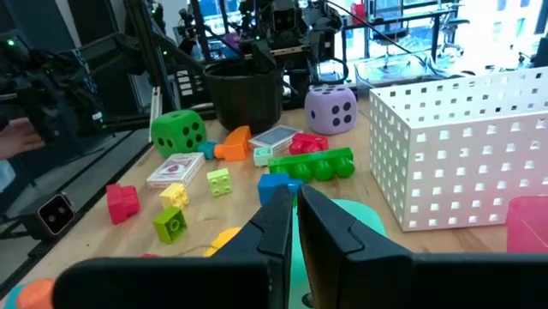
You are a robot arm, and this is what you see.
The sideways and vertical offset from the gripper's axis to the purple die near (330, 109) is 98 mm right and 52 mm down.
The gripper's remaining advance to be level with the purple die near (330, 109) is 432 mm.
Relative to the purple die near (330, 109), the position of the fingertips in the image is lower.
